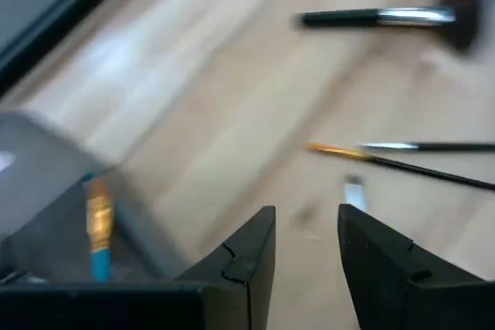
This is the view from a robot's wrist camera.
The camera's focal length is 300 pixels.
Q1. Homework: given the wrist camera view, must the robot's hand move up or down to point directly at the blue-handled brush seen at [98, 238]? Tell me briefly.
A1. Direction: down.

Q2. Which side would I find the blue-handled brush seen at [98, 238] on relative to my fingers, left or right? Tell me briefly.
A2. Left.

Q3. The blue-handled brush seen at [98, 238] — depth? Answer in a sentence.
A3. I'd estimate 213 mm.

